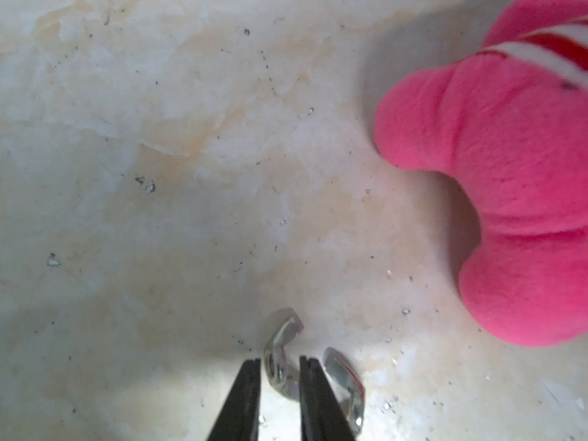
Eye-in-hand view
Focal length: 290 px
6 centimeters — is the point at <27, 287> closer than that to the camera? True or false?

False.

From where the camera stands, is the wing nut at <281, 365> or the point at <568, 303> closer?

point at <568, 303>

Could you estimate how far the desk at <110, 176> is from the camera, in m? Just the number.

0.133

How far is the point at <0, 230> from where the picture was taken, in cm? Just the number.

12.9

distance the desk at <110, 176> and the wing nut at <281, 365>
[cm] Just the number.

11.3

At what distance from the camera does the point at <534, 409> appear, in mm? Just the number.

133

